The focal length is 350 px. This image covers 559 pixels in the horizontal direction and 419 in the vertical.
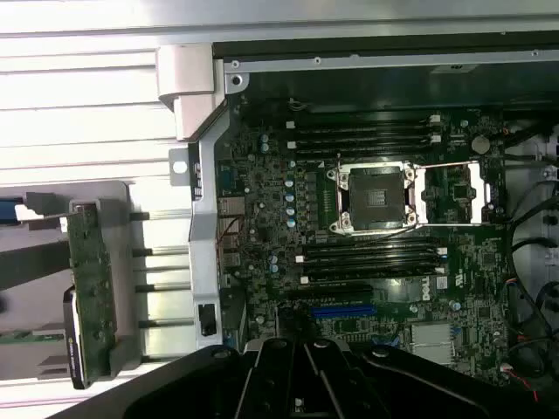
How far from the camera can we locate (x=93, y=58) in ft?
1.205

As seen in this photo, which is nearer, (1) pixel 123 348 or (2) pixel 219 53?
(2) pixel 219 53

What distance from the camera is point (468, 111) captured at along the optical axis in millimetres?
362

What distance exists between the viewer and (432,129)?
0.351m

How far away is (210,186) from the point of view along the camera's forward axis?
223 mm

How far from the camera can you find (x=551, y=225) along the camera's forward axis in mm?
376

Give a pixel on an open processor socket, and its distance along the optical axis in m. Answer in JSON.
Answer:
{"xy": [375, 196], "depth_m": 0.360}

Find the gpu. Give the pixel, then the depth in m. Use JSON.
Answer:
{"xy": [92, 287], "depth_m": 0.316}

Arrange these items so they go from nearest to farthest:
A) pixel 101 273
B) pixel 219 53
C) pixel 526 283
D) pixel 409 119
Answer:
pixel 219 53, pixel 101 273, pixel 409 119, pixel 526 283

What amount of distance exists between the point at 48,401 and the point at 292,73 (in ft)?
1.404

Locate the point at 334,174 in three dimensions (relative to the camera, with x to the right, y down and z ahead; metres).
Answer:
(0.058, -0.041, 0.359)

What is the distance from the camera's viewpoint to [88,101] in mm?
369

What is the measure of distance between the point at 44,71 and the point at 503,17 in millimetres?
508

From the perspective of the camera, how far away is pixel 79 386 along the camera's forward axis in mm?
302

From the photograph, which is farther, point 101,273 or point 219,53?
point 101,273

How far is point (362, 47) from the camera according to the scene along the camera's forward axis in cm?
20.9

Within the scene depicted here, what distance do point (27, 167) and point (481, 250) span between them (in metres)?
0.501

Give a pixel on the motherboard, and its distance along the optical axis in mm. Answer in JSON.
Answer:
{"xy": [261, 202], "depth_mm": 359}

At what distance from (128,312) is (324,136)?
28.2cm

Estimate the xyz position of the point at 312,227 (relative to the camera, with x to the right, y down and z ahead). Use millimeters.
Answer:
(35, 14, 360)
